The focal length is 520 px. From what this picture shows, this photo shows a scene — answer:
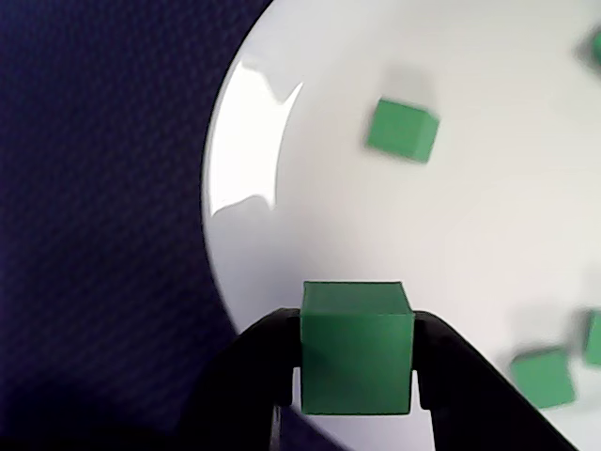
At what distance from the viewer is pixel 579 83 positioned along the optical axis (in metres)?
0.21

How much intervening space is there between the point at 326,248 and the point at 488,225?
7.4cm

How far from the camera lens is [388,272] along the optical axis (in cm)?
23.1

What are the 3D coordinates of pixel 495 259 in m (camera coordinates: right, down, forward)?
(0.070, 0.017, 0.220)

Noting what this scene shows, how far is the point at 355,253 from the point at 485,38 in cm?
11.8

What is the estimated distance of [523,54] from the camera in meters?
0.21

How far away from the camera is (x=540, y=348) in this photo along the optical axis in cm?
20.9

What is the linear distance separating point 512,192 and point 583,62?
0.07 m

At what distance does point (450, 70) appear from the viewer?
0.23 m

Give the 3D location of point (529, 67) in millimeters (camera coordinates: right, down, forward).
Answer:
(89, -72, 215)

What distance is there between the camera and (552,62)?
211 mm

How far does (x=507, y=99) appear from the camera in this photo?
0.722 ft

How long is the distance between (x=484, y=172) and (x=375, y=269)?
0.216 feet

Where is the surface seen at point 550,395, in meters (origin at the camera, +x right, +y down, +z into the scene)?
(0.093, 0.076, 0.197)

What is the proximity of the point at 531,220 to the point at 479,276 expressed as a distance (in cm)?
3.5

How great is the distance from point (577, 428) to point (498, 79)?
0.17m

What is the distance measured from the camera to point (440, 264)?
0.23 meters

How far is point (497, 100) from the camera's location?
0.22m
